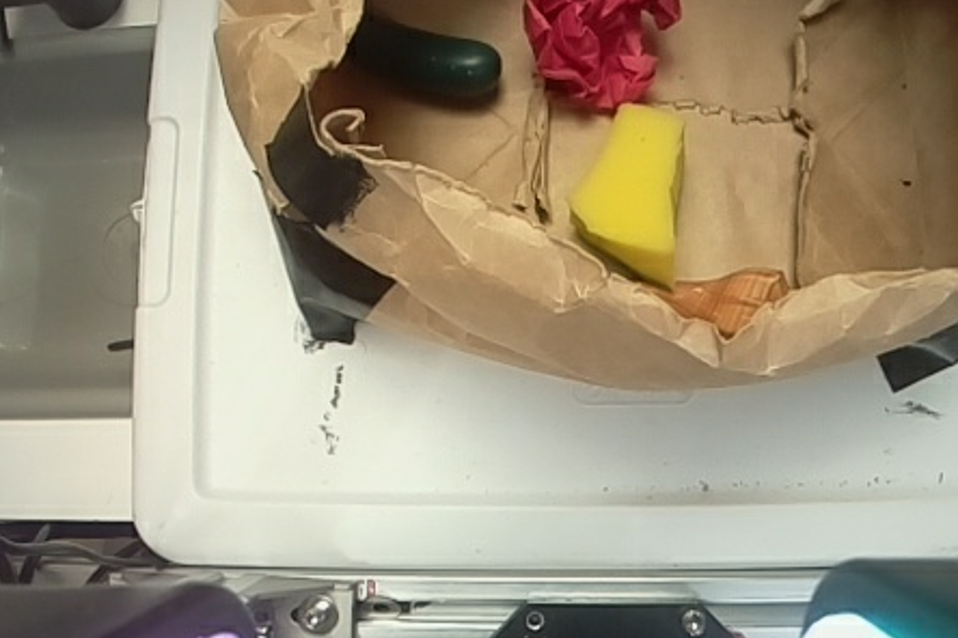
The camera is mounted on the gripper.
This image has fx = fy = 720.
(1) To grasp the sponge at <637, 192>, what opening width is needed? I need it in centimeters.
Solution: 4
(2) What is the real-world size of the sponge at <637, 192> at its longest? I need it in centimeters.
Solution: 6
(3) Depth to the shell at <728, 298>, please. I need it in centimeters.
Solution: 27
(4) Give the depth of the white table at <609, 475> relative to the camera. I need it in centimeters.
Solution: 29
